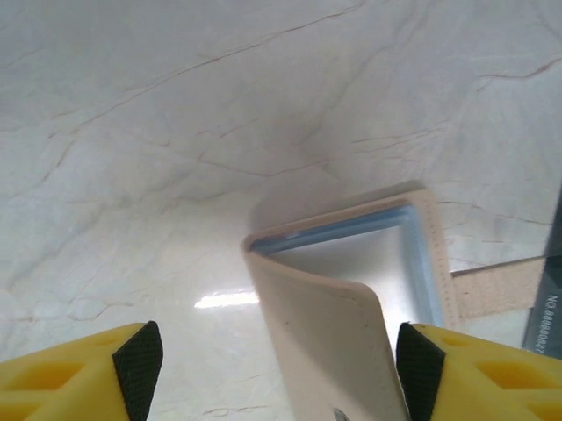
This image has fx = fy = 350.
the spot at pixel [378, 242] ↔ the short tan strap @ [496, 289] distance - 57mm.
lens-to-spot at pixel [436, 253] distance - 146mm.
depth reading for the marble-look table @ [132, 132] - 143mm.
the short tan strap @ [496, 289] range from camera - 149mm.
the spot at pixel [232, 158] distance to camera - 143mm.
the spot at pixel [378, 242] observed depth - 146mm.
